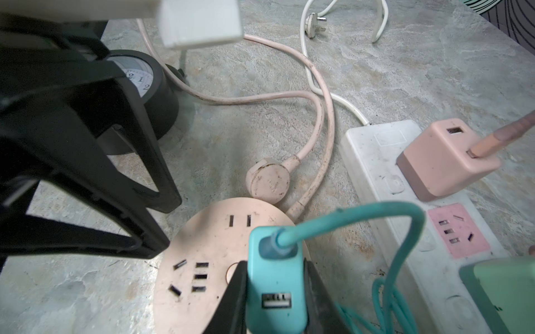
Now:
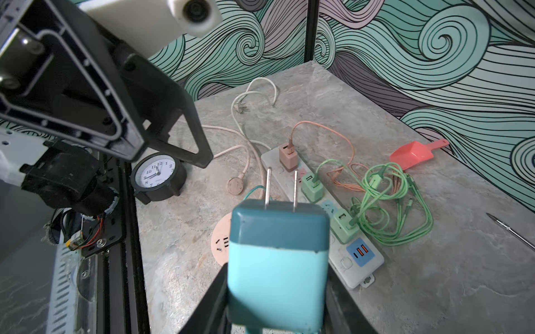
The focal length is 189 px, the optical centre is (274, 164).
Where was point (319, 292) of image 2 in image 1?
moved
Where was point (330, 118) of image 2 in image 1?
[494, 101]
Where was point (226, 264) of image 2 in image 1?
moved
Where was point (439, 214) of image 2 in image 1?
out of view
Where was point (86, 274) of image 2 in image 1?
out of view
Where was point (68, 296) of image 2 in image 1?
out of view
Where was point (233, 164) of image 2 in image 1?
[275, 130]
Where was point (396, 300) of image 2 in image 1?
out of view
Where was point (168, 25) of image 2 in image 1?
out of view
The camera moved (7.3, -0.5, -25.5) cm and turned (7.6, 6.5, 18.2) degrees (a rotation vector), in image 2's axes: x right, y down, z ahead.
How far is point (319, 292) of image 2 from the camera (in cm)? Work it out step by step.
In image 1: it moved, so can't triangulate
Depth: about 7.3 cm
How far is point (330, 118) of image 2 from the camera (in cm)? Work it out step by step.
In image 1: (494, 101)
Lens distortion: small
With the camera's turn undone = (494, 101) rotated by (-7.6, -6.5, -18.2) degrees = (419, 81)
Parallax in x = 419 - 330 = 89 px
Pixels from centre = 419 - 274 = 145 px
Depth = (focal length * move right - pixels from centre * move ahead) / parallax = (189 * 7.3 - 145 * (-25.5)) / 89 = (1379.7 - (-3697.5)) / 89 = 5077.2 / 89 = 57.0 cm
